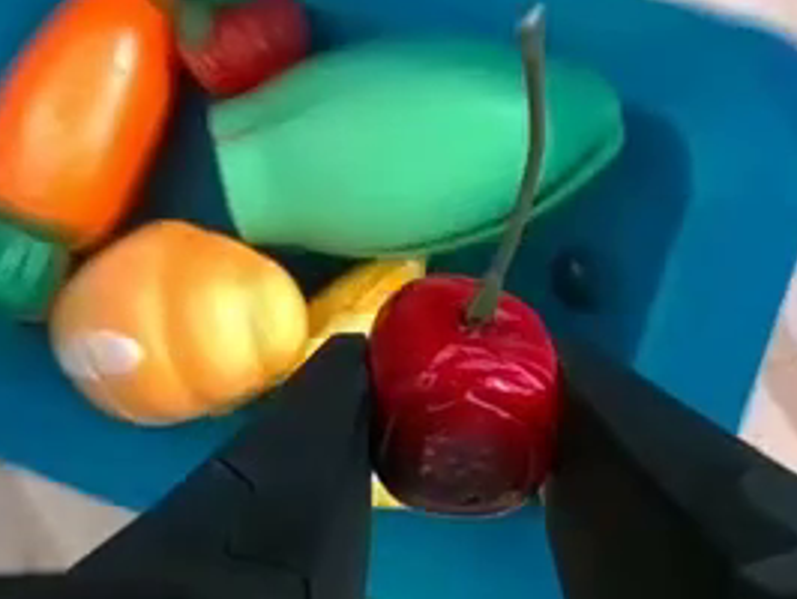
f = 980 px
1. To drop the carrot near (82, 109) out of the shot soonest, which way should the camera pan, right or left?
right
2. Which is safer from a crop that removes the top part of the photo, the carrot near (82, 109) or the red cherry near (462, 396)?
the red cherry
3. A guess about which side of the red cherry near (462, 396) the carrot near (82, 109) is on turned out incorrect. Which side was guessed, left or right?
right
4. If a horizontal line sweeps down the photo from its top edge, which would it touch first, the carrot near (82, 109) or the red cherry near (462, 396)?
the carrot
5. Suppose a depth sensor read the carrot near (82, 109) as exactly as far away as the red cherry near (462, 396), and the reading for the red cherry near (462, 396) was accurate. Was the reading for the carrot near (82, 109) too low or too high?
too low
